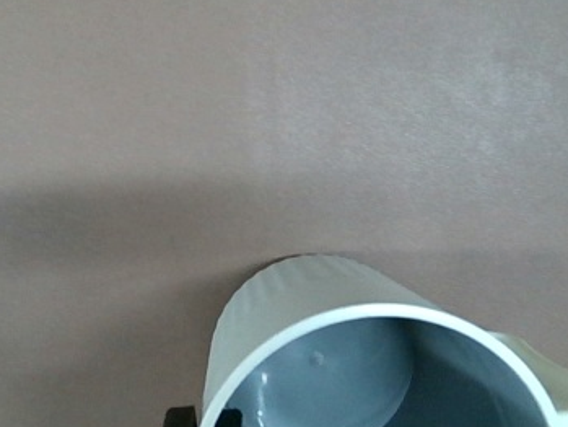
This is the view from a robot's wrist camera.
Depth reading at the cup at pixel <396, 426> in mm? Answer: Roughly 218 millimetres.
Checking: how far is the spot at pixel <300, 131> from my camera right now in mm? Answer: The camera is 224 millimetres from the spot at pixel <300, 131>.
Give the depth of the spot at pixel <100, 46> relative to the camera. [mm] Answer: Maybe 219 millimetres.
